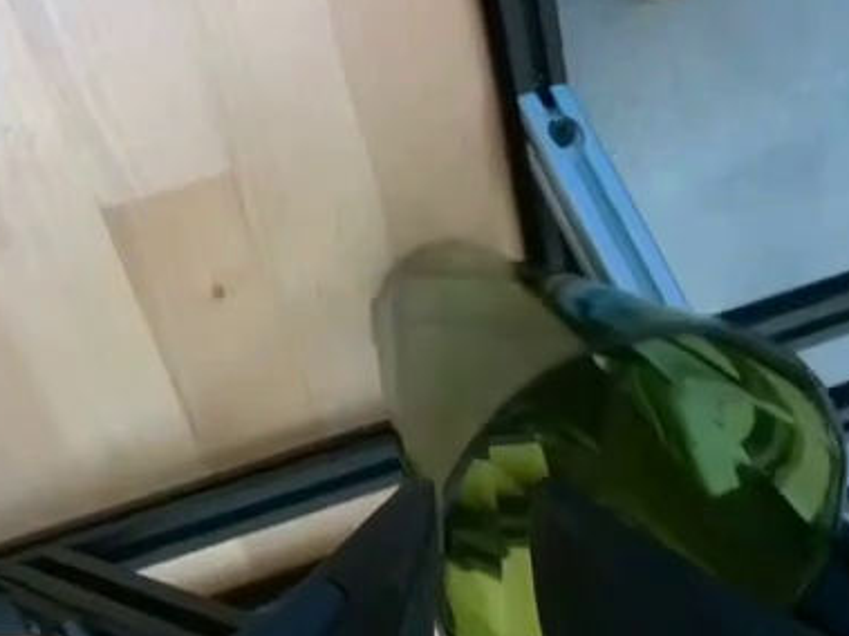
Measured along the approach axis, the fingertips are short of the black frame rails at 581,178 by seven inches.
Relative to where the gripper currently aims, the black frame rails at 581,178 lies two inches right and one inch up.
